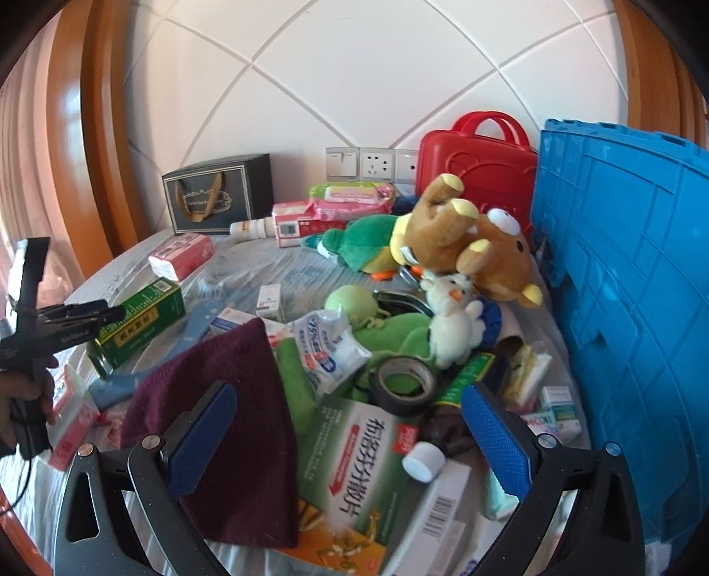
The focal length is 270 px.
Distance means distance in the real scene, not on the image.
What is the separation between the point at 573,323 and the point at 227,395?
1.066ft

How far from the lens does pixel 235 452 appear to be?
0.583 feet

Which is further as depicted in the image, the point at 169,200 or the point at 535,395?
the point at 169,200

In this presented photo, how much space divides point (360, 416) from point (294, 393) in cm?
6.7

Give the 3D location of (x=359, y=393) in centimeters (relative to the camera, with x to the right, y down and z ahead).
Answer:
(0.9, 8.1, 23.6)

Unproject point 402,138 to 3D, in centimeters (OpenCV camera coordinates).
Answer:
(12.5, -38.5, 55.2)

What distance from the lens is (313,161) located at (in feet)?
1.990

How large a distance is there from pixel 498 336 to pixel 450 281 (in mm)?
89

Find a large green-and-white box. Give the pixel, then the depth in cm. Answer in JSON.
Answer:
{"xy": [355, 479], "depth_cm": 17.3}

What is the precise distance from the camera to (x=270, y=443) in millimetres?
185

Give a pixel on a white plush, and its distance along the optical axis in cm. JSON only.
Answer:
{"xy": [454, 321], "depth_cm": 22.7}

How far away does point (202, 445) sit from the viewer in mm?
75

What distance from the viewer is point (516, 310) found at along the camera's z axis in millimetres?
340

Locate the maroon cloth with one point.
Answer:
(231,421)

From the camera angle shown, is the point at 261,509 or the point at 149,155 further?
the point at 149,155

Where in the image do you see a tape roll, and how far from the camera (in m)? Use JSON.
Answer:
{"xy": [403, 383], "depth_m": 0.240}

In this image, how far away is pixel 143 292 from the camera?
0.321 metres

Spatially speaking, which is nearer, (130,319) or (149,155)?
(130,319)

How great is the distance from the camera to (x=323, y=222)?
1.569ft

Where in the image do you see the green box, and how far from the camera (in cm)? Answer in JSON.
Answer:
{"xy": [138, 326], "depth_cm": 29.0}

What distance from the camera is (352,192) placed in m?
0.470

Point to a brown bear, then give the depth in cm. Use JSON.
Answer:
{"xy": [470, 248], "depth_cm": 25.1}

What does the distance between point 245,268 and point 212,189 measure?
237mm
